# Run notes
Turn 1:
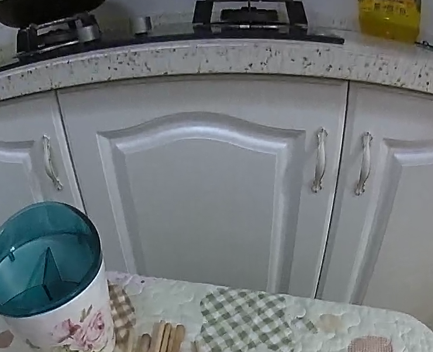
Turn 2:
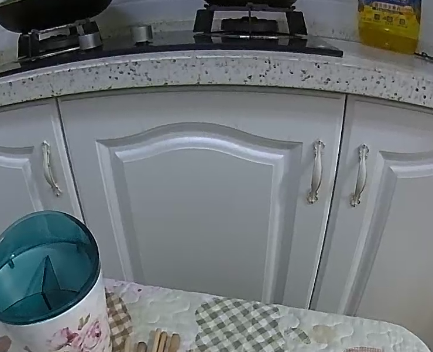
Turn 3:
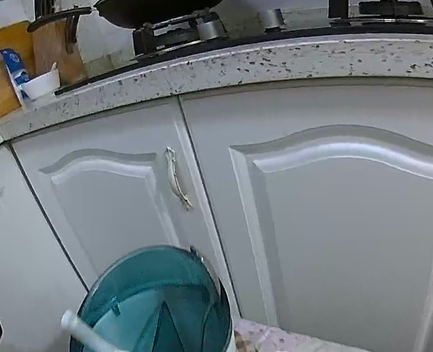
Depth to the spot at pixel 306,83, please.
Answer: It's 40.7cm away.
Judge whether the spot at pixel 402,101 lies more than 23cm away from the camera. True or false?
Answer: true
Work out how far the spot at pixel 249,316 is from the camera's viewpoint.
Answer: Close to 65.8cm.
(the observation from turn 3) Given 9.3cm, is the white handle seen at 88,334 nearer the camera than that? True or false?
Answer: false
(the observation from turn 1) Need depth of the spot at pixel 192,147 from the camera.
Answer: Looks like 56.3cm.
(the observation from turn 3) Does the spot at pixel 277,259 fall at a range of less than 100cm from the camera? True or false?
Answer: true
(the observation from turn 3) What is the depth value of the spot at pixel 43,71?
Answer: That's 98.2cm.
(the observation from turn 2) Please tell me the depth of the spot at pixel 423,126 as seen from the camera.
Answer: That's 49.1cm.
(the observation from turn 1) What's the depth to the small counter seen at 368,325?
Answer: Roughly 35.0cm.
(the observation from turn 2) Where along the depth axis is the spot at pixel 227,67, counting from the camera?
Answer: About 47.5cm.
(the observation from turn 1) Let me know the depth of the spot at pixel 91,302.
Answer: 27.6cm or so.
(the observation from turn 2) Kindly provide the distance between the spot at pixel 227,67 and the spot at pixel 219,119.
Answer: Approximately 9.0cm.
